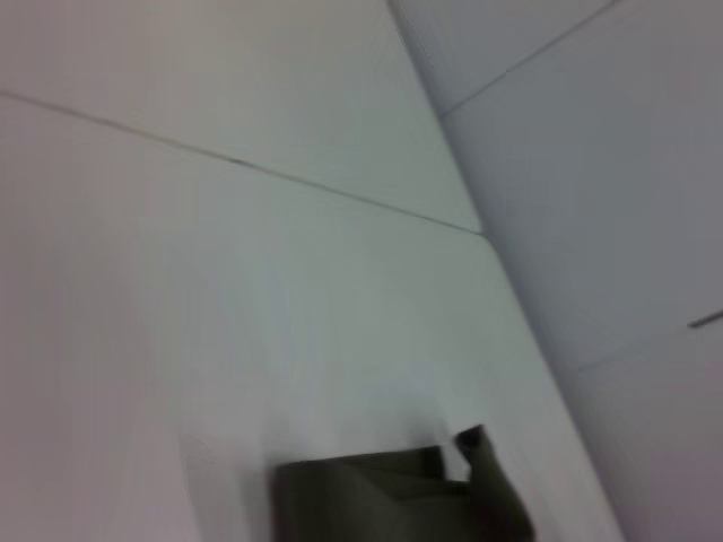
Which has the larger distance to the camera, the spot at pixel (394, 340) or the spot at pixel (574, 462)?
The spot at pixel (574, 462).
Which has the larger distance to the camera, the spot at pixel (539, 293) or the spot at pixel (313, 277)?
The spot at pixel (539, 293).
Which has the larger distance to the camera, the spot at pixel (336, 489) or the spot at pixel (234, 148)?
The spot at pixel (234, 148).
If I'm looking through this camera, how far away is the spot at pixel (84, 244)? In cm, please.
~34.9 cm.
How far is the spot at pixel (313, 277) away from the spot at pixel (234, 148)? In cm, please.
~11.0 cm.
